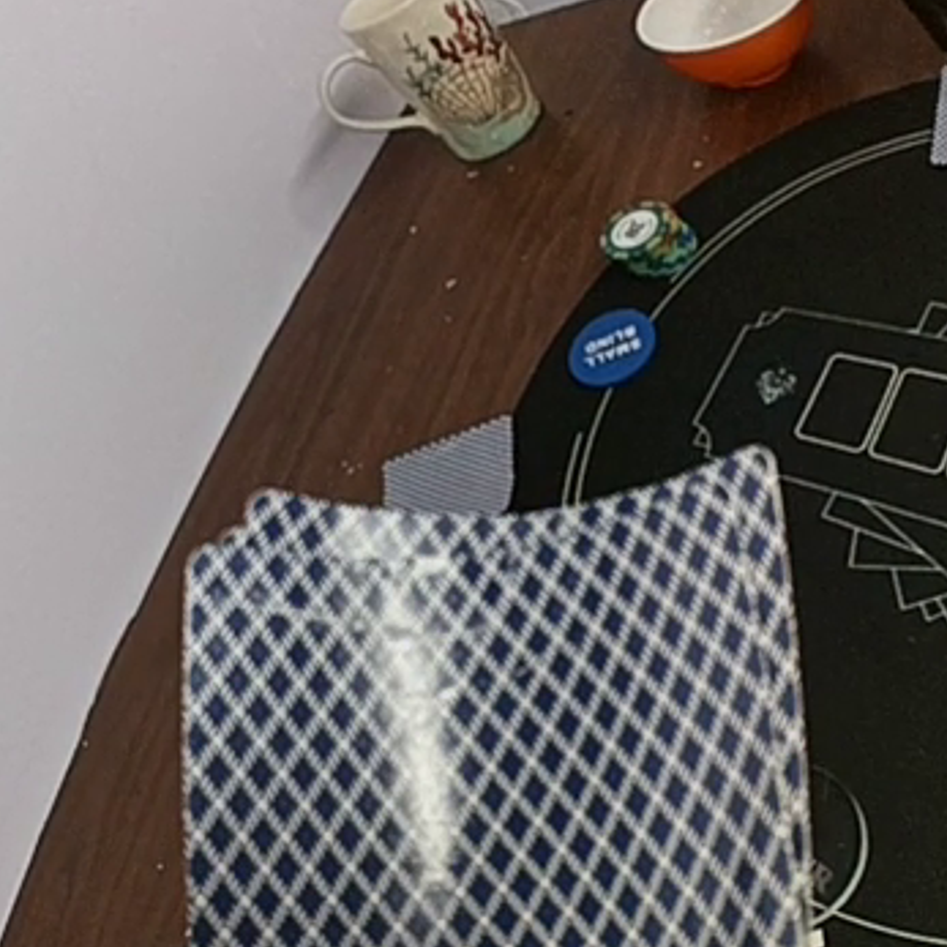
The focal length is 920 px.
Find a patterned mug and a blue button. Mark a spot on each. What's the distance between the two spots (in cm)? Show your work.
Patterned mug: at (418, 25), depth ≈ 53.9 cm
Blue button: at (607, 353), depth ≈ 45.9 cm
Difference in the image plane ≈ 25.5 cm
Depth difference = 53.9 - 45.9 = 8.0 cm
Total distance = sqrt(difference in the image plane^2 + depth difference^2) = sqrt(25.5^2 + 8.0^2) = 26.7 cm
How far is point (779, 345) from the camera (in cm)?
40.6
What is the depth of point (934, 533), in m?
0.321
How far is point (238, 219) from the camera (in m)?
0.647
